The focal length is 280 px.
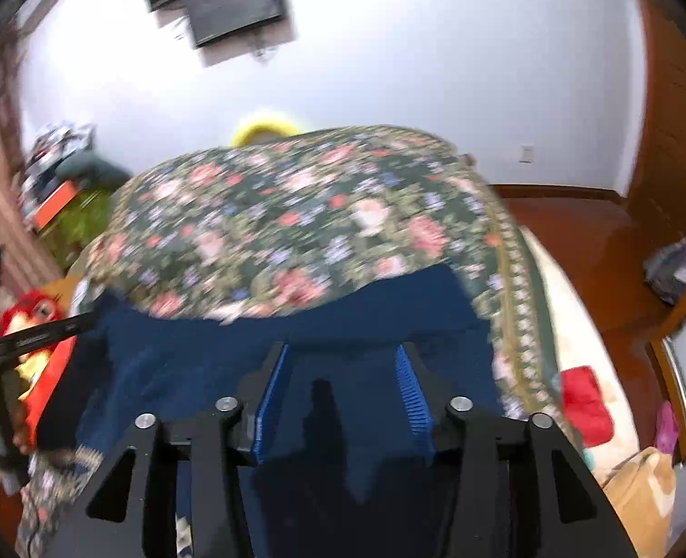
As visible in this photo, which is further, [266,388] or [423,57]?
[423,57]

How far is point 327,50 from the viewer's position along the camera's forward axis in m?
0.852

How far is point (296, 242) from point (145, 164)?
144.4 centimetres

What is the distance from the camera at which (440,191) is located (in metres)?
0.361

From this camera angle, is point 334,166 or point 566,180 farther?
point 566,180

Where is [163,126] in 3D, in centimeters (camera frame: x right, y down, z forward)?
(-88.5, -75.7, 103.3)

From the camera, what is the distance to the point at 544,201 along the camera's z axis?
3.986 feet

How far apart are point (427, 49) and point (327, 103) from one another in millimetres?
497

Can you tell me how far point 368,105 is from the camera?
1.031 meters

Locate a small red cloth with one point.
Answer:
(586, 408)

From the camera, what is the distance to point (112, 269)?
36.2 centimetres

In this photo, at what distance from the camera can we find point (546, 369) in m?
0.220

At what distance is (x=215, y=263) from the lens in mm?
396

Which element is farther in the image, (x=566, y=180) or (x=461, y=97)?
(x=566, y=180)

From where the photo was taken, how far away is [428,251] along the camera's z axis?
31.3 centimetres

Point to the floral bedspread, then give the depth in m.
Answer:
(281, 217), 0.366 m

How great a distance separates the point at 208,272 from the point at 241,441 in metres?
0.379

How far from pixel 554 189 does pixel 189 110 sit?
1.951 m

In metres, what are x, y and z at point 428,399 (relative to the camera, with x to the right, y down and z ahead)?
(0.026, 0.037, 0.078)
